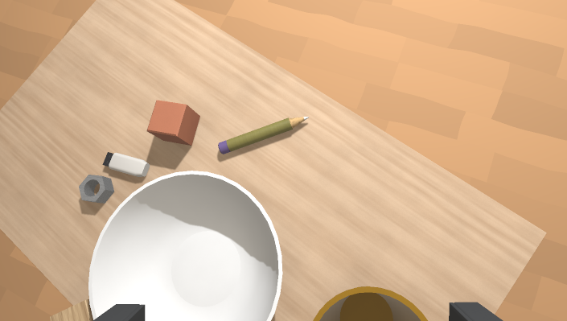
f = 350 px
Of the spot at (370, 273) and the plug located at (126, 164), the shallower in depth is the spot at (370, 273).
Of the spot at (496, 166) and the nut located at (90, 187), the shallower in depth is the spot at (496, 166).
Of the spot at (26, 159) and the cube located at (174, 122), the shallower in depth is the cube located at (174, 122).
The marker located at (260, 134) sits 331 millimetres from the camera.
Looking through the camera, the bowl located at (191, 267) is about 320 millimetres away.
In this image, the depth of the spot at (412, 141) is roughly 311 millimetres.
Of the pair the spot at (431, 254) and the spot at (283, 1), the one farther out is the spot at (283, 1).
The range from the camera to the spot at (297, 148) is 332 millimetres.
